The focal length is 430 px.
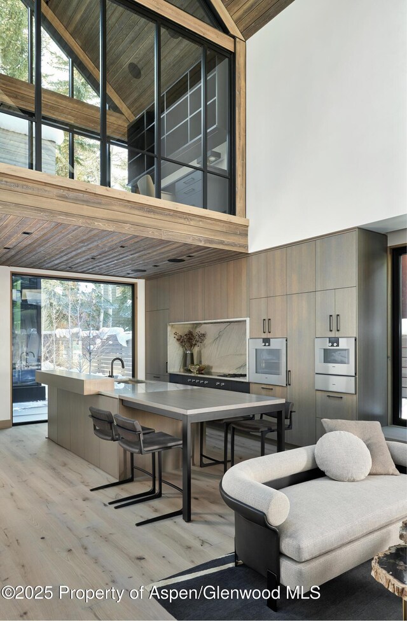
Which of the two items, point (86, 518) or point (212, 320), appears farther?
point (212, 320)

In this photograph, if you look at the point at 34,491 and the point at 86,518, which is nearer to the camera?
the point at 86,518

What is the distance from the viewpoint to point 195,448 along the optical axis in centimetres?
459

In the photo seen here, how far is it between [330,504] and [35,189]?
352 cm

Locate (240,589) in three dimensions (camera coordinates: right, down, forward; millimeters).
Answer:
(195, 1462, 2270)

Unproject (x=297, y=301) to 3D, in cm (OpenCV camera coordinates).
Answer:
(109, -11, 500)

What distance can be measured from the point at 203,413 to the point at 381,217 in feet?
8.17

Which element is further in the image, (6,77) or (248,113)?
(248,113)

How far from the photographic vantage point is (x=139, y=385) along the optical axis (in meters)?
4.76

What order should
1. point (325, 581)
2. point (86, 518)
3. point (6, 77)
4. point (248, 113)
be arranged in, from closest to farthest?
point (325, 581) < point (86, 518) < point (6, 77) < point (248, 113)

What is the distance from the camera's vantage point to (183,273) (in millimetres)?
7152

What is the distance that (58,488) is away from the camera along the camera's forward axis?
381 cm

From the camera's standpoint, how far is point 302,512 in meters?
2.25

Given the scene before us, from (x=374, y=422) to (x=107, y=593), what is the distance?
204cm

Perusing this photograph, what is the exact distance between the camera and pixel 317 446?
2926 mm

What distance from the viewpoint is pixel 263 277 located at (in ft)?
18.1

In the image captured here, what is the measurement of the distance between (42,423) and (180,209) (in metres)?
4.18

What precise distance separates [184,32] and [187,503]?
542 cm

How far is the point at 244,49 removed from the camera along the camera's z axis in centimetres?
583

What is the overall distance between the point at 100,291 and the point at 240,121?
3.83m

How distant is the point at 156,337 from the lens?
25.8 feet

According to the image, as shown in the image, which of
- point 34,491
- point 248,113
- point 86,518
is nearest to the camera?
point 86,518

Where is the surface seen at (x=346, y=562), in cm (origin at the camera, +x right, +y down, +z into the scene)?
(73, 128, 221)
